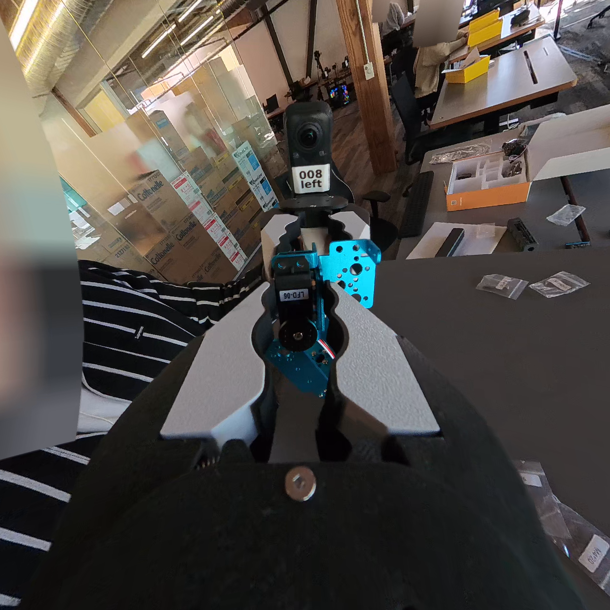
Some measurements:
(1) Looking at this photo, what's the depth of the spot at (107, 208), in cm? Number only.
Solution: 201
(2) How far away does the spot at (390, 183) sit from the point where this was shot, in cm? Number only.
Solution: 312
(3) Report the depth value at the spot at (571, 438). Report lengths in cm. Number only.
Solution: 29
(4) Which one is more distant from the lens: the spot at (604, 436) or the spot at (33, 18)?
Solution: spot at (33, 18)
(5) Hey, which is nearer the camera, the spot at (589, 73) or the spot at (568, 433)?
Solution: spot at (568, 433)
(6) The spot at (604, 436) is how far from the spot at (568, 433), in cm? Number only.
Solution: 3
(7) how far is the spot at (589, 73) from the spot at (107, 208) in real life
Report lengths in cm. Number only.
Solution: 533
